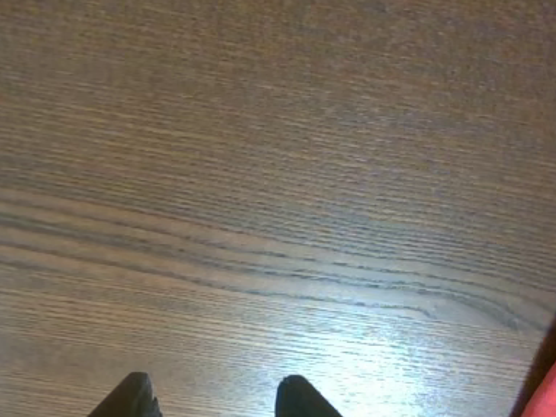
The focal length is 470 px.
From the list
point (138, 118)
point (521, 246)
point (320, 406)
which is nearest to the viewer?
point (320, 406)

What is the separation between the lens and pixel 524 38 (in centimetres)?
21.3

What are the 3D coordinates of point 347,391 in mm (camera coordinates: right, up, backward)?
(35, -94, -246)

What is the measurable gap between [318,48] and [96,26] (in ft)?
0.299

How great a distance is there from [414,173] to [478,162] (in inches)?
1.14

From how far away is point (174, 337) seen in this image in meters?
0.225

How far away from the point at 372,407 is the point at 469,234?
0.333ft

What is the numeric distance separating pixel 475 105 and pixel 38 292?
0.214 m

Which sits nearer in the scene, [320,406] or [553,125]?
[320,406]

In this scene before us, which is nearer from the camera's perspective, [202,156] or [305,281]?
[202,156]

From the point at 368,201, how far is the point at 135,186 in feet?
0.343

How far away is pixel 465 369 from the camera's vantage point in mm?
253

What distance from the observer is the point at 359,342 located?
240mm

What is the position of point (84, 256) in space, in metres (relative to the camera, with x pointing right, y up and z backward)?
(-0.089, -0.022, -0.207)

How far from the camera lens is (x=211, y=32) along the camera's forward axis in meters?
0.192

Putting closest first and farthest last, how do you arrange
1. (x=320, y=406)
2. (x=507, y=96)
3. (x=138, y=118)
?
(x=320, y=406), (x=138, y=118), (x=507, y=96)

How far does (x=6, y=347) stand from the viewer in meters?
0.213

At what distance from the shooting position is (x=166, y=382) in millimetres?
230

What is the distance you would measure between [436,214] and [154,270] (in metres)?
0.132

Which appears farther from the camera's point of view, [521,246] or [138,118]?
[521,246]

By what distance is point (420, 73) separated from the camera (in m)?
0.210

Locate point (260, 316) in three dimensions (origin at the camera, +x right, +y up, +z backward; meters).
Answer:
(-0.009, -0.052, -0.228)

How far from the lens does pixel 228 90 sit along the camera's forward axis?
0.199 meters
